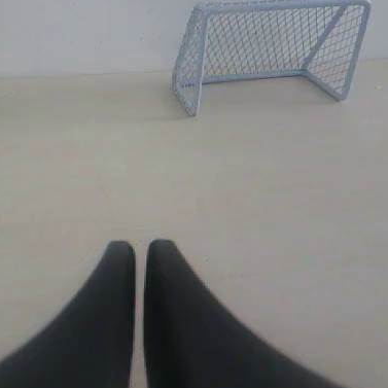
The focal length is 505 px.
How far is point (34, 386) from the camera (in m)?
0.061
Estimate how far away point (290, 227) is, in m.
0.424
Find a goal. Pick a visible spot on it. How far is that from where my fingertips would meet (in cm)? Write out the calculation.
Where the fingertips would meet: pixel (149, 301), depth ≈ 12.0 cm
Goal: pixel (273, 45), depth ≈ 68.1 cm
Ahead = object depth - fingertip depth = 68.1 - 12.0 = 56.1 cm
Right of the fingertips ≈ 17.4 cm
Down from the fingertips ≈ -19.4 cm
Distance = sqrt(ahead^2 + right^2 + down^2) = sqrt(56.1^2 + 17.4^2 + (-19.4)^2) = 61.9 cm
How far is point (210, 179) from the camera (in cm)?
48.4
